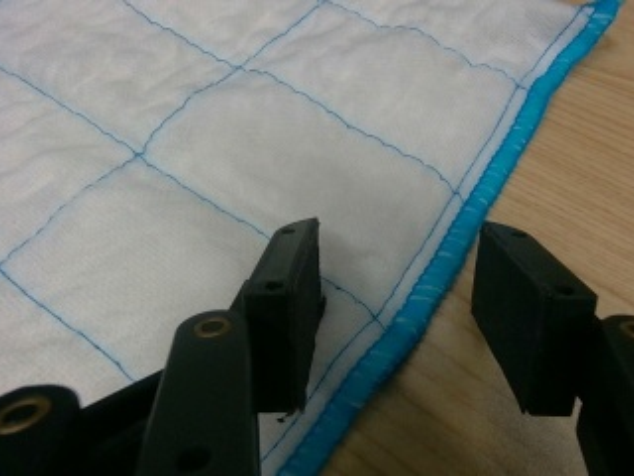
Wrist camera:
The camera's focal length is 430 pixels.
pixel <599, 280> vs pixel <399, 153> nearer camera: pixel <599, 280>
pixel <524, 38> vs pixel <411, 235> nearer camera: pixel <411, 235>
distance camera to pixel <288, 86>: 146 mm
estimated depth of pixel <355, 163>: 130 mm
pixel <268, 119> observed depth: 140 mm
